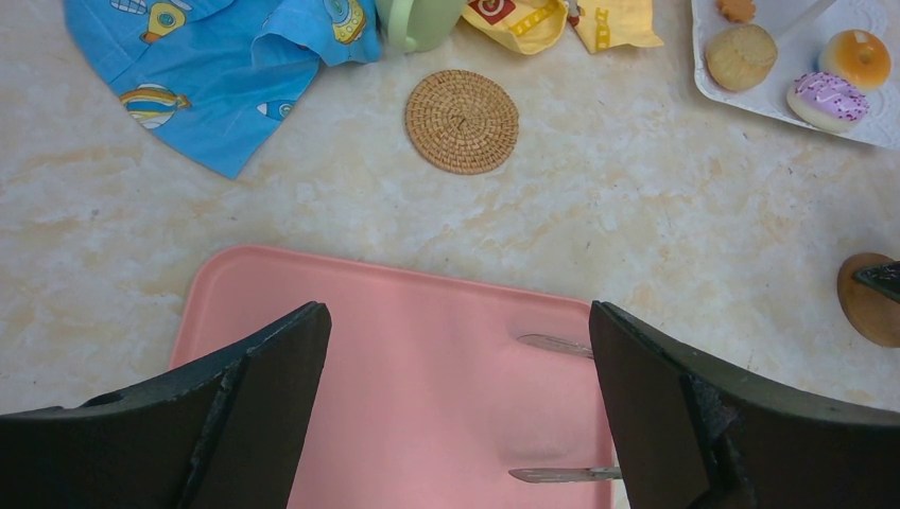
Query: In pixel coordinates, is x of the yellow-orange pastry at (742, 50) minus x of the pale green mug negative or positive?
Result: Positive.
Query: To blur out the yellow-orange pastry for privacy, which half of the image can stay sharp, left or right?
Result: Left.
